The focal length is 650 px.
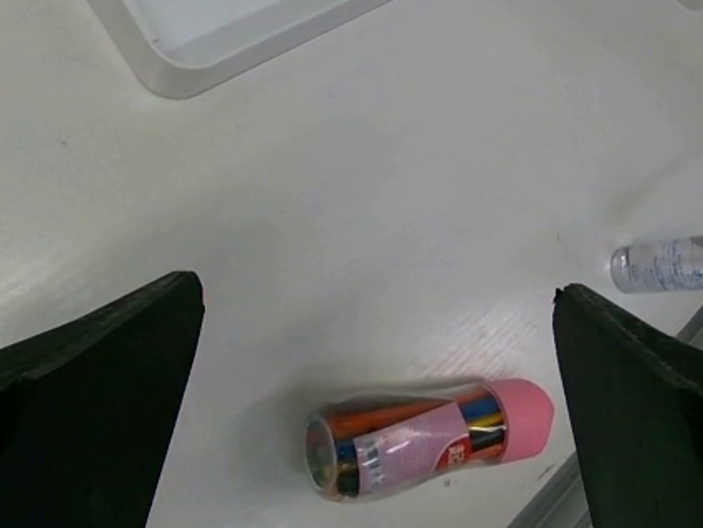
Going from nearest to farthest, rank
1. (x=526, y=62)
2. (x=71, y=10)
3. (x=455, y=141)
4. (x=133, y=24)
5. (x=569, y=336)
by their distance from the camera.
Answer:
1. (x=569, y=336)
2. (x=133, y=24)
3. (x=71, y=10)
4. (x=455, y=141)
5. (x=526, y=62)

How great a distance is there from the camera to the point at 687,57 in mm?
471

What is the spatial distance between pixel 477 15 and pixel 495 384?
224mm

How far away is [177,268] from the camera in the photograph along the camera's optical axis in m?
0.30

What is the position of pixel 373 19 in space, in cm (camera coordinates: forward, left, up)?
(36.0, -1.2, 13.9)

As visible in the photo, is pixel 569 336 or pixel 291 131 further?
pixel 291 131

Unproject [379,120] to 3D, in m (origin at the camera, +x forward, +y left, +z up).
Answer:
(0.356, -0.016, 0.080)

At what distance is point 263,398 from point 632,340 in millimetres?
235

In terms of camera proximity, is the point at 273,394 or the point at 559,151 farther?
the point at 559,151

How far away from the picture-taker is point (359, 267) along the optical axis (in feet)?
1.12

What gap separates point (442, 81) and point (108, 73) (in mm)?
182

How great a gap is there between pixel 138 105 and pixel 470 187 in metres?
0.19

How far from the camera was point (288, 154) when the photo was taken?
0.33m

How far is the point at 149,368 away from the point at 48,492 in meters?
0.04

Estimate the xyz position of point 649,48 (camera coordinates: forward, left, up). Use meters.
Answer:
(0.453, -0.219, 0.158)

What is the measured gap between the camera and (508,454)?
1.069 feet

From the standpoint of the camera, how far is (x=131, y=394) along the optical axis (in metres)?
0.12

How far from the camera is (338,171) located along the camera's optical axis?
342 mm

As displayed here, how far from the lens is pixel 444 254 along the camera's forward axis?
0.36 metres

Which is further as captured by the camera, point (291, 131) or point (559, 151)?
point (559, 151)

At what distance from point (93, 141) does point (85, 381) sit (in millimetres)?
220

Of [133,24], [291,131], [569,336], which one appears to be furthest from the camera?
[291,131]

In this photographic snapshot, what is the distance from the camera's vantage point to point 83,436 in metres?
0.10
